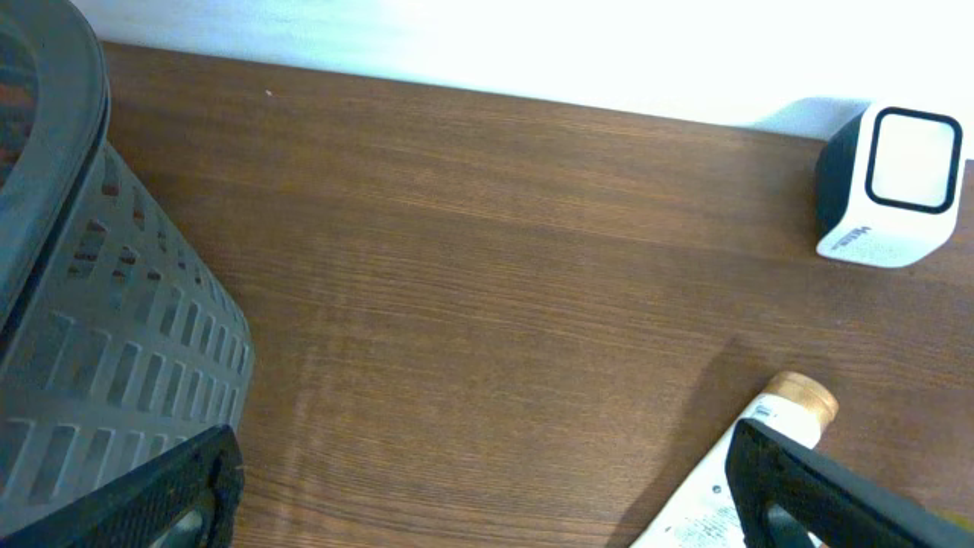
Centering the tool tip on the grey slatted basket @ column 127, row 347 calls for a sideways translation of 6.4 in to the left.
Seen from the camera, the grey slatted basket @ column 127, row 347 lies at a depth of 8.7 in.
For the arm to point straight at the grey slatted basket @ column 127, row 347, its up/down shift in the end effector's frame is 2.2 in down.
